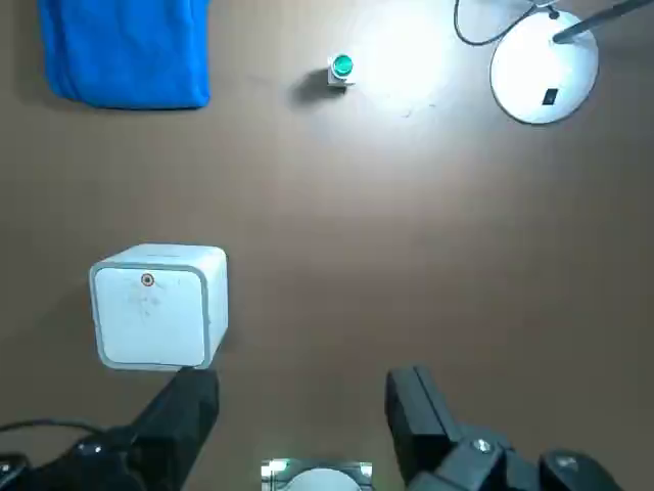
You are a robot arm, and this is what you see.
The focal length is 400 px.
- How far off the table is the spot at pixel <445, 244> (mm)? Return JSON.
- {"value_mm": 0}
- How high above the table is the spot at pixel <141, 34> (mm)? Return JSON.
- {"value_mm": 30}
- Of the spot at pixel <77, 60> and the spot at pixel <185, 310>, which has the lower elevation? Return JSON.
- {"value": "spot at pixel <77, 60>"}
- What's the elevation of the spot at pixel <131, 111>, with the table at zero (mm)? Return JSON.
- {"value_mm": 0}
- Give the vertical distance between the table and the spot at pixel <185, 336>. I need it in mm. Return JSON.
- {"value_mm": 122}
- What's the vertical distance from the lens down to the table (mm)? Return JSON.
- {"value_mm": 578}
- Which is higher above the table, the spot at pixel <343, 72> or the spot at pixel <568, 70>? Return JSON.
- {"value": "spot at pixel <343, 72>"}
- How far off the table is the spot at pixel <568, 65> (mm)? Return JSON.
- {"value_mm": 15}
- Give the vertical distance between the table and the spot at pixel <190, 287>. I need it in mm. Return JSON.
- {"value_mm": 122}
